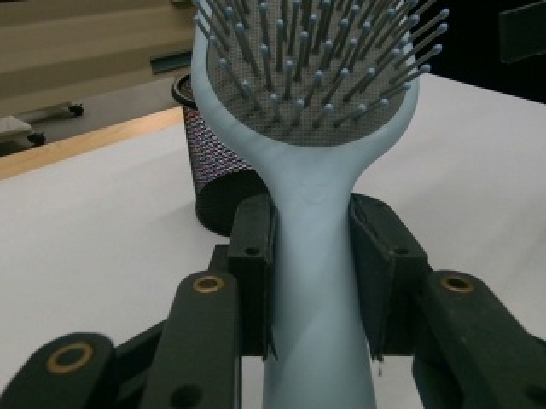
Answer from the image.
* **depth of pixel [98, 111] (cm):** 198
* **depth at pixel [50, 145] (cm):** 42
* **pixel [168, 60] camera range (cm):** 144
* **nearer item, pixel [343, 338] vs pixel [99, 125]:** pixel [343, 338]
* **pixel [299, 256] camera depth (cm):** 8
